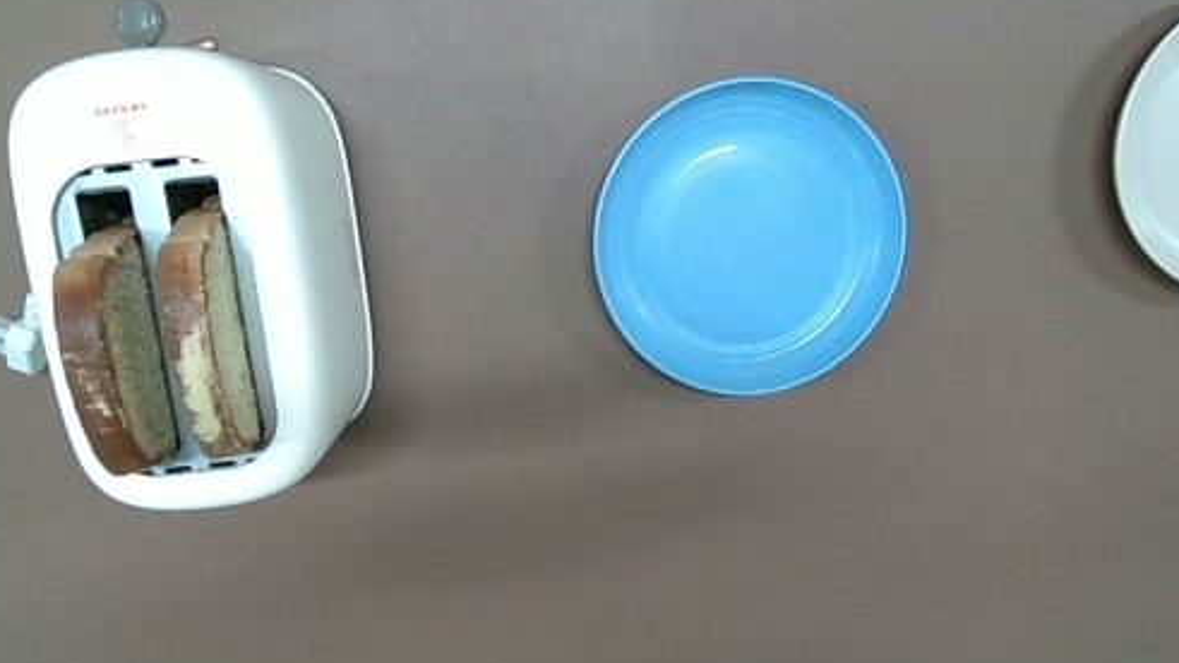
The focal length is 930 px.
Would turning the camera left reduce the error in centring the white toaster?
yes
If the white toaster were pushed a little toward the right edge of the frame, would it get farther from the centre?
no
